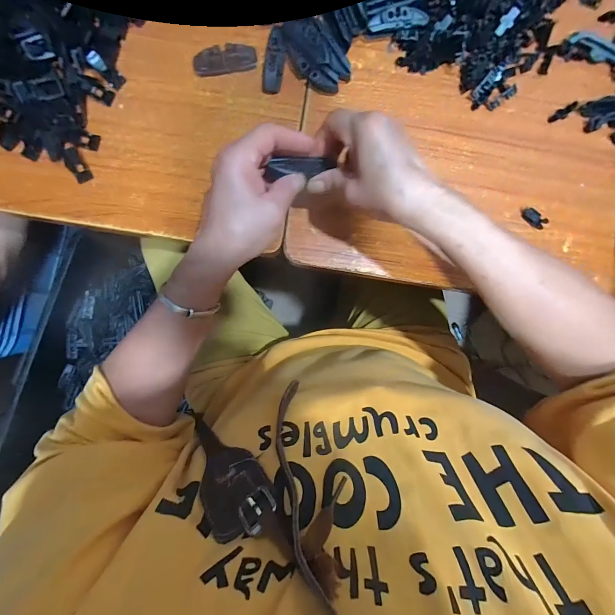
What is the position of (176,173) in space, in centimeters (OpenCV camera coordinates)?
(-15.3, -15.6, 36.4)

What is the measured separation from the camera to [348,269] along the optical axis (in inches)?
14.35

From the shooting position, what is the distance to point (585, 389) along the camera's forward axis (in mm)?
245

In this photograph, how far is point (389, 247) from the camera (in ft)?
1.212

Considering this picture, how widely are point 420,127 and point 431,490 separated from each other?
14.93 inches

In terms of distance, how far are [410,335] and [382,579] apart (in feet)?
1.146

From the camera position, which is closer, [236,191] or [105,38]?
[236,191]

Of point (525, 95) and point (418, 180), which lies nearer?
point (418, 180)

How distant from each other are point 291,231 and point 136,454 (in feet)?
0.892

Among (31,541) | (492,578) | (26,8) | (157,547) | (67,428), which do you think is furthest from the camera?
(26,8)

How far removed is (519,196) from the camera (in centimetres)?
37.5

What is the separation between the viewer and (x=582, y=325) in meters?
0.239

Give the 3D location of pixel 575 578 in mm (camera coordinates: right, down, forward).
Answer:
(121, 122, 141)

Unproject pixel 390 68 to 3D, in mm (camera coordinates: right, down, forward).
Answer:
(99, -284, 371)

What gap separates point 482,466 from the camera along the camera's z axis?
0.195 m

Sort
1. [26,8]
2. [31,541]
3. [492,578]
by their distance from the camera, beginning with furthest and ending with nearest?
[26,8] > [31,541] > [492,578]

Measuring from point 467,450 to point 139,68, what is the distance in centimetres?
51.5

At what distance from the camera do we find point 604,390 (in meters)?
0.233

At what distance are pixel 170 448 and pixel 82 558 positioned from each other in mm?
136

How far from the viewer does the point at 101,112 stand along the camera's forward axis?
365 mm

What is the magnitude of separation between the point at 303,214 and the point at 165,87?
22.6 cm

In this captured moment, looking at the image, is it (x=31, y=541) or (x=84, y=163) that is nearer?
(x=31, y=541)

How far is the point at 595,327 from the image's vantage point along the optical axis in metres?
0.238
